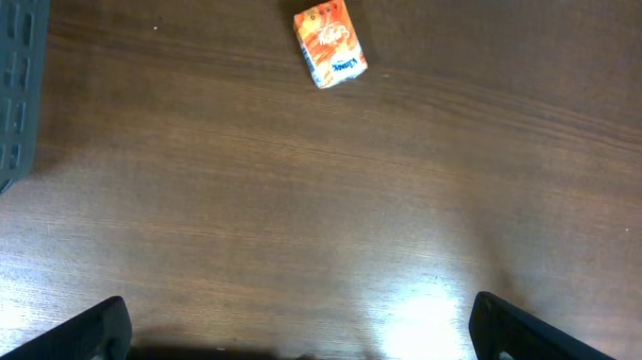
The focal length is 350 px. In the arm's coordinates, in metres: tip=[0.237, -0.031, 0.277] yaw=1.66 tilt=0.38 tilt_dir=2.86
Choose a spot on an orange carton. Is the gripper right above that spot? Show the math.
Orange carton: at (324, 28)
Going straight down, the gripper lands at: (263, 195)
Error right in the image ≈ 0.059 m
Error up in the image ≈ 0.169 m
Image right, in the arm's axes = (cos(yaw), sin(yaw)) = (cos(1.66), sin(1.66)) = (-0.089, 0.996)
Image up, in the arm's axes = (-sin(yaw), cos(yaw)) = (-0.996, -0.089)
Move = error right · image right + error up · image up = 0.059 · (-0.089, 0.996) + 0.169 · (-0.996, -0.089) = (-0.174, 0.044) m
Goal = tip + move = (0.237, -0.031) + (-0.174, 0.044) = (0.063, 0.013) m
Distance to move = √((-0.174)² + 0.044²) = 0.179 m
Lined up (within 0.02 m)? 0.179 ≥ 0.02, so no
